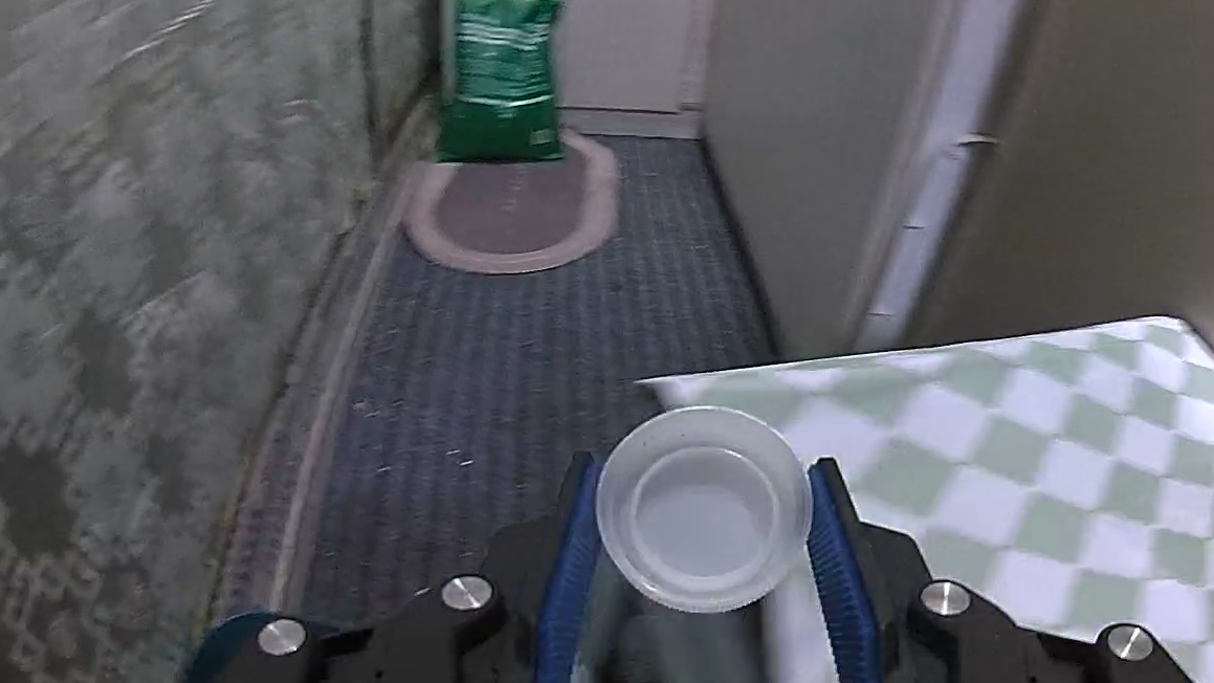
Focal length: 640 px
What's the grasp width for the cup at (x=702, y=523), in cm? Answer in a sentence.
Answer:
From the image, the width of the cup at (x=702, y=523) is estimated at 4.1 cm.
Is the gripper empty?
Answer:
No, it's holding something.
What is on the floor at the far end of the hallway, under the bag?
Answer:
A rug with rounded ends.
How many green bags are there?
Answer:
There is one green bag.
